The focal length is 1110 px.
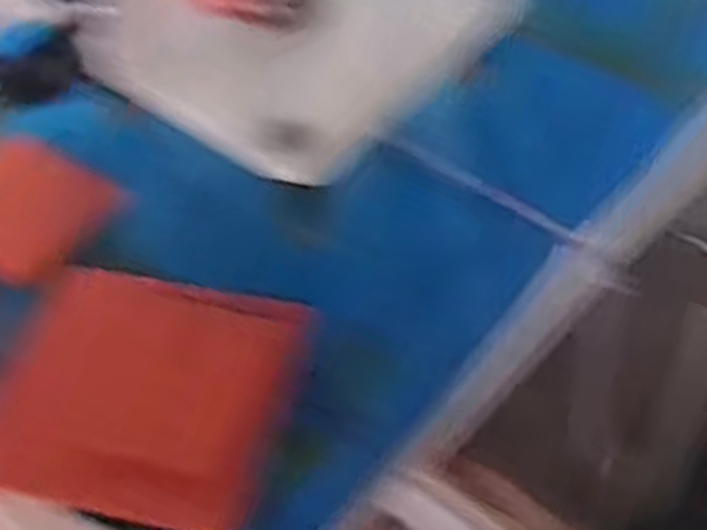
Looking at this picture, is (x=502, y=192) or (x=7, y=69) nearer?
(x=7, y=69)

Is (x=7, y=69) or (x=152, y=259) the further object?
(x=152, y=259)

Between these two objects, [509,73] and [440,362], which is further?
[509,73]

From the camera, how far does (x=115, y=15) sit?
43.0 centimetres

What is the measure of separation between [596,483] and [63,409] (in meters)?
0.316

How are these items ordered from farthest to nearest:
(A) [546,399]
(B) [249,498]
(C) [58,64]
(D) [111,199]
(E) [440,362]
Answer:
(A) [546,399]
(D) [111,199]
(E) [440,362]
(B) [249,498]
(C) [58,64]

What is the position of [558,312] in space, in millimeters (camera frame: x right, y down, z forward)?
(108, 25, 585)

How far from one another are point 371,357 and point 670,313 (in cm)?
23.6

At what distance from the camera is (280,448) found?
0.525 m

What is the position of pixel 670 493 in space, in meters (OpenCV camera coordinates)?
(0.185, 0.134, 0.648)

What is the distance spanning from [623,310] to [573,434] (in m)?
0.089

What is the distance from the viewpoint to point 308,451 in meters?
0.527

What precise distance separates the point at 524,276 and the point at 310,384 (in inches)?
5.09

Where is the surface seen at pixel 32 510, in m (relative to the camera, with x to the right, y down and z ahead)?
(-0.150, 0.115, 0.511)

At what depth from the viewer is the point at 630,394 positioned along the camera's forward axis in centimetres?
68.2

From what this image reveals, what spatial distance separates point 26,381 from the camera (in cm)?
54.2

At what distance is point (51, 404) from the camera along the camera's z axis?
20.86 inches

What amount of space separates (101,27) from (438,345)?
9.28 inches

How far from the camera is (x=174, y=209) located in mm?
616

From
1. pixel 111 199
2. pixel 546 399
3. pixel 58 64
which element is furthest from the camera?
pixel 546 399

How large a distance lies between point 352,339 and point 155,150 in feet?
0.514

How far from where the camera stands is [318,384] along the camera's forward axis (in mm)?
552

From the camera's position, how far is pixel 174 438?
1.679 ft
